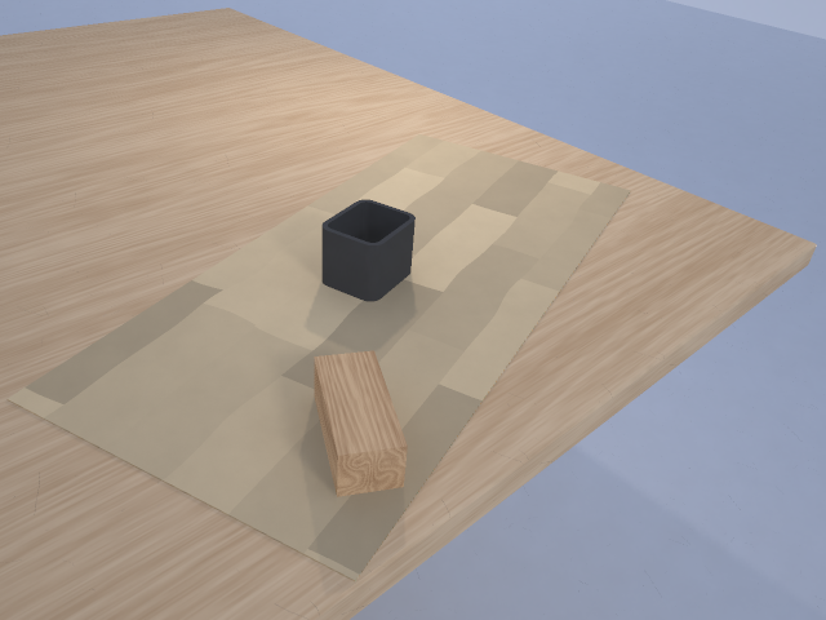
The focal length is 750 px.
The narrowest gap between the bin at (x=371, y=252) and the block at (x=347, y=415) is 4.5 inches.
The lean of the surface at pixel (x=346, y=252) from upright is 0°.
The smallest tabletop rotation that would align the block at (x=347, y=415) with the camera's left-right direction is 75°.
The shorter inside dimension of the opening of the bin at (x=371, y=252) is 2.0 inches.
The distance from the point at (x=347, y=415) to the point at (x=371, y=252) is 7.2 inches.
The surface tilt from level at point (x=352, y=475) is 90°.
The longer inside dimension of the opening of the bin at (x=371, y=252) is 2.4 inches.
